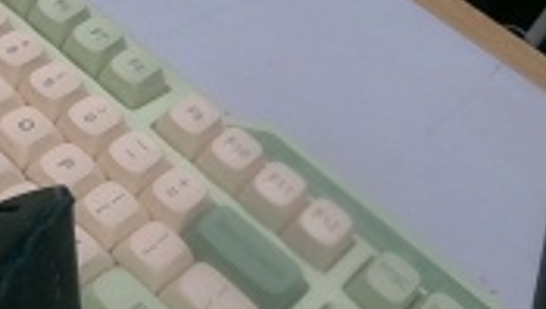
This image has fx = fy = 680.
Prompt: From where the camera stands, is the spot at 447,182 or the spot at 32,157 closer?
Response: The spot at 32,157

Prompt: From where the camera stands, is the spot at 503,216 or the spot at 288,160 closer?
Response: The spot at 288,160

Prompt: Give an estimate of the distance between the spot at 319,304 and the spot at 447,182. Give it in millimetres.
Response: Approx. 139 mm

Prompt: Say the depth of the spot at 92,101. Give it in millimetres.
Response: Approx. 218 mm

Prompt: Report the point-to-point distance between the spot at 276,273 and the spot at 32,157. Give it in millimetres.
Response: Approx. 81 mm

Prompt: What's the distance to the spot at 319,304 from the camera position? Give it in millimetres.
Response: Approx. 200 mm

Prompt: the spot at 276,273 further than 100 mm from cam
Response: Yes

